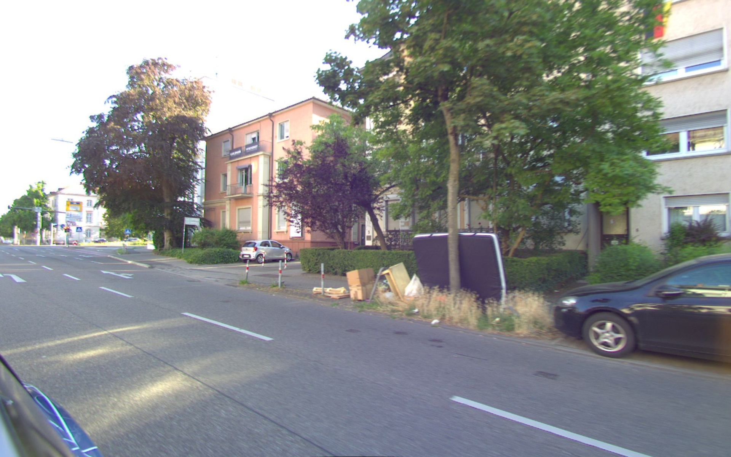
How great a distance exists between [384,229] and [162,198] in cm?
2329

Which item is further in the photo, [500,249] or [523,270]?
[523,270]

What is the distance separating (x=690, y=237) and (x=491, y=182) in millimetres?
6690

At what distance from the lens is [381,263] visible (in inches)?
518

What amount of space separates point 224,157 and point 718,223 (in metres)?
34.9

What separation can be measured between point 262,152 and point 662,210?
26.7m

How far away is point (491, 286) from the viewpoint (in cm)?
782

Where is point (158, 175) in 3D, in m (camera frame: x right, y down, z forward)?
(-16.62, -4.14, 31.40)

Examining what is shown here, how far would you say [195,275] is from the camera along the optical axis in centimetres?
1803

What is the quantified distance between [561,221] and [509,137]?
9.19 m

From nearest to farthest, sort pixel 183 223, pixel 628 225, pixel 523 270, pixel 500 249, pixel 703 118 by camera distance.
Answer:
1. pixel 500 249
2. pixel 523 270
3. pixel 703 118
4. pixel 628 225
5. pixel 183 223

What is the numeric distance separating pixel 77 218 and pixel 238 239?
43.4 m

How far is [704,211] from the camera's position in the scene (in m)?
13.2

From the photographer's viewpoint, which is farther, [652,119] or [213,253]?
[213,253]

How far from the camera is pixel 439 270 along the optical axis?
28.1 feet

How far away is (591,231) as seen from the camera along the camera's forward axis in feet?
47.9

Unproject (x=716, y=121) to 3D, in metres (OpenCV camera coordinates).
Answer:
(12.04, -3.47, 12.83)

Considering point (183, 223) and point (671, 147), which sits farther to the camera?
point (183, 223)

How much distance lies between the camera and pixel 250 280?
15044mm

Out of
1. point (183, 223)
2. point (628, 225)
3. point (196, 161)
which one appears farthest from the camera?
point (196, 161)

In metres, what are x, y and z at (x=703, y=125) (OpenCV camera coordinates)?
(11.82, -3.42, 13.05)

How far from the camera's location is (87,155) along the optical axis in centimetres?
2783

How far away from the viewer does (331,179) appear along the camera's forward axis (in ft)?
49.7
